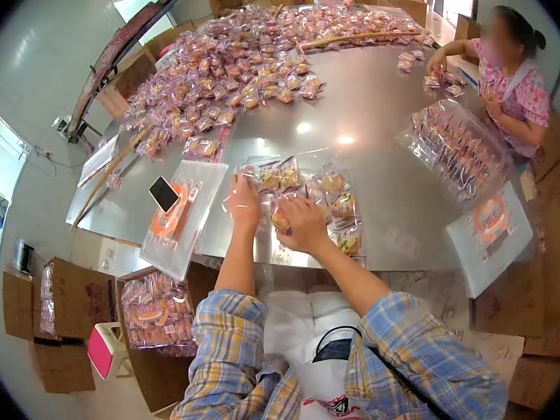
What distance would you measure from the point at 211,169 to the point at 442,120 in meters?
0.852

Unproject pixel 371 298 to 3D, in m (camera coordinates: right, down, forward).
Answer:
(0.162, 0.157, 0.335)

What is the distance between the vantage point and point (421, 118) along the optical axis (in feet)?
1.866

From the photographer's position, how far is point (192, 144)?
755 mm

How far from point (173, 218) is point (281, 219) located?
39.2 cm

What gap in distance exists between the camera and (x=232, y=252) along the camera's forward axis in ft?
1.414

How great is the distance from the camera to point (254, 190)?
51.9 cm

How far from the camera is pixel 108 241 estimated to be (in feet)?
4.825

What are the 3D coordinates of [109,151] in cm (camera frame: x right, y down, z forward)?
(-110.5, -37.6, 103.5)

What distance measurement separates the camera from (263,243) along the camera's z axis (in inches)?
23.81

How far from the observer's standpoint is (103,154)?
1035 mm

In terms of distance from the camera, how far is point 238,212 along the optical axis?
1.590 ft

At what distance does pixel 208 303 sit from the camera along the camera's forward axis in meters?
0.310

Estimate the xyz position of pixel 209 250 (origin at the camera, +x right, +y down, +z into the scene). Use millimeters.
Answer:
(-212, 122, 614)

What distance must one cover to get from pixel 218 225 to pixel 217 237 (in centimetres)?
3.7
